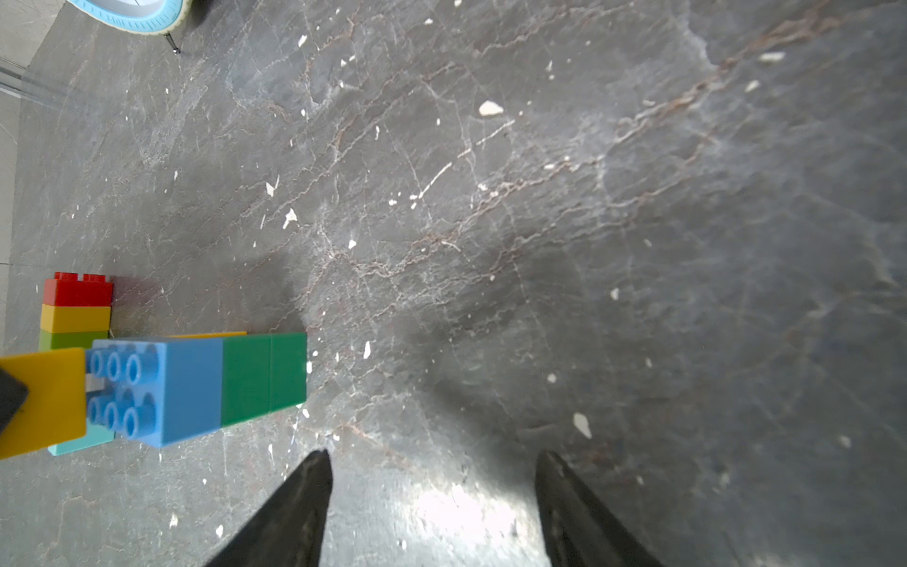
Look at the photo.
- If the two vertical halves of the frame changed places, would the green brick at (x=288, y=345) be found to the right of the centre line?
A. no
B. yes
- B. yes
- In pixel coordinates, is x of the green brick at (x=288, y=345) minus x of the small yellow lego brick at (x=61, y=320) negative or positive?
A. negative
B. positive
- B. positive
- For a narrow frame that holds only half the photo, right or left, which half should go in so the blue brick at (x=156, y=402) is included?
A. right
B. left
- B. left
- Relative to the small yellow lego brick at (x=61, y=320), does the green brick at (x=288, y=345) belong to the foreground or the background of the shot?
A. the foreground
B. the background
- A. the foreground
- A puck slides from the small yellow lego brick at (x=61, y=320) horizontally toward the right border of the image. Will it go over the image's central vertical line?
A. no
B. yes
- B. yes
